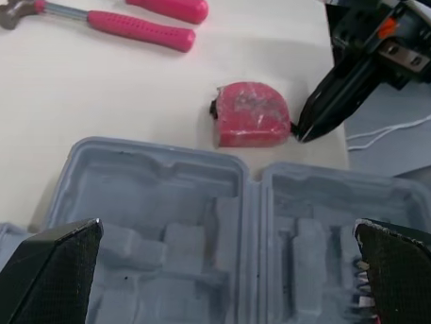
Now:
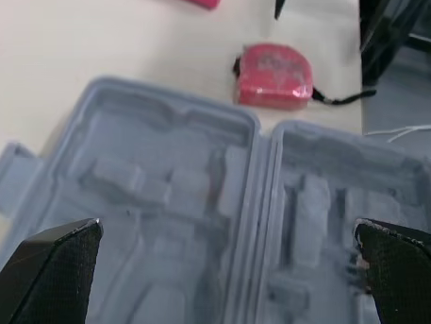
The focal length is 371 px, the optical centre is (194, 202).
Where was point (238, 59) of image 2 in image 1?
[213, 101]
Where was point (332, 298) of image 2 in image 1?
out of view
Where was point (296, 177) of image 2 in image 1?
[289, 221]
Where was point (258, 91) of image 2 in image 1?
[238, 132]
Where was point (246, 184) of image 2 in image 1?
[241, 236]
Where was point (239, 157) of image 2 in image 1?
[230, 206]
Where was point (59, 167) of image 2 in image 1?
hidden
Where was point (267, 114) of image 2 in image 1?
[252, 155]
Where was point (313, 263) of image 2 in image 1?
[317, 310]
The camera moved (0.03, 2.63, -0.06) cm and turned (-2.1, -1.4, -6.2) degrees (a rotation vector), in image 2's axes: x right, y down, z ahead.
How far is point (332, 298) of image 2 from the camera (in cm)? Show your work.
In image 1: out of view, so can't triangulate
Depth by eye ≈ 20.6 cm
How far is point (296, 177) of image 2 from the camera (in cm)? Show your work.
In image 1: (289, 221)
Lens distortion: small
Without the rotation = (289, 221) rotated by (2.1, 1.4, 6.2) degrees = (297, 218)
Disparity in y = 218 - 177 = 41 px
Pixels from centre = 218 - 202 = 16 px
Depth = (focal length · move down - pixels from centre · move ahead) / disparity = (371 · 2.63 - 16 · (-0.06)) / 41 = (975.73 - (-0.96)) / 41 = 976.69 / 41 = 23.8 cm
